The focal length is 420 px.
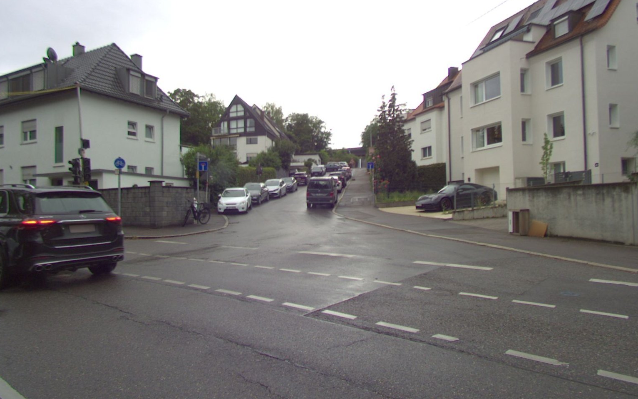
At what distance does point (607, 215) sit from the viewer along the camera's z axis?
11.2 m

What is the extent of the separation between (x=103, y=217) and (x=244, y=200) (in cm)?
1821

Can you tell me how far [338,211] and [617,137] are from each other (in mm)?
15315

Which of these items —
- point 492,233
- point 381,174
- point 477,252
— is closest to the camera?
point 477,252

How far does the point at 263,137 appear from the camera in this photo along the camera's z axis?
67905mm

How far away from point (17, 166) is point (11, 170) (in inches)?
32.0

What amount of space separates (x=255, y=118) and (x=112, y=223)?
67.3 meters

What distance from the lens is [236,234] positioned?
1588cm

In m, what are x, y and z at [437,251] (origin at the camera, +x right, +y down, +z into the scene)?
(2.82, 1.21, 10.18)

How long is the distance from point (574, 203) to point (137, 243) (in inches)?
453

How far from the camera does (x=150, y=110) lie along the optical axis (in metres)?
28.2

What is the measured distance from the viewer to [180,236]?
15.2 meters

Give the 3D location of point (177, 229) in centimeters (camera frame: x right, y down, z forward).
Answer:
(-597, 124, 1725)

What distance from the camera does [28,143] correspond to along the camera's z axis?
26.0 m

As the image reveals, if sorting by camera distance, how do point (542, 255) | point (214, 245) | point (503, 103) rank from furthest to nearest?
point (503, 103), point (214, 245), point (542, 255)

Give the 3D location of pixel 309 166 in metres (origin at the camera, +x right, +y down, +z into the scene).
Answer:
(-1.79, -5.96, 77.14)

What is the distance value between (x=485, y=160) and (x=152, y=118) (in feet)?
74.3

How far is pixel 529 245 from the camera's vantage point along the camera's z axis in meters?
10.6

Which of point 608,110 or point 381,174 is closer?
point 608,110

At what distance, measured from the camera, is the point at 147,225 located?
6797mm

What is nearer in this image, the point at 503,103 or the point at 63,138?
the point at 63,138

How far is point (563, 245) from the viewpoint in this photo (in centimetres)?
1090

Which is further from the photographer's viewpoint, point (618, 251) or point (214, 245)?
point (214, 245)
